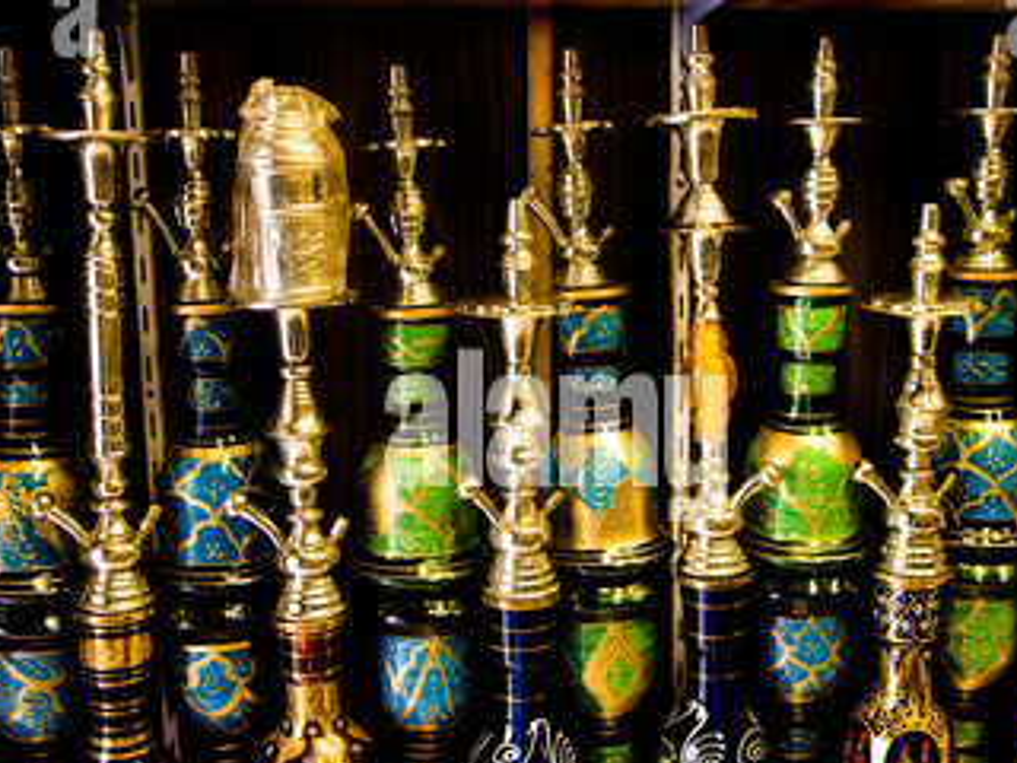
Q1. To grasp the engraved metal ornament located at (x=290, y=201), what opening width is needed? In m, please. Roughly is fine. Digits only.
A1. 0.1

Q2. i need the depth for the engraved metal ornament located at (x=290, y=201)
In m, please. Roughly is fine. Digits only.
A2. 1.8

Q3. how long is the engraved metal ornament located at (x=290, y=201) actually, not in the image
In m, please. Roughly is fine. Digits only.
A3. 0.2

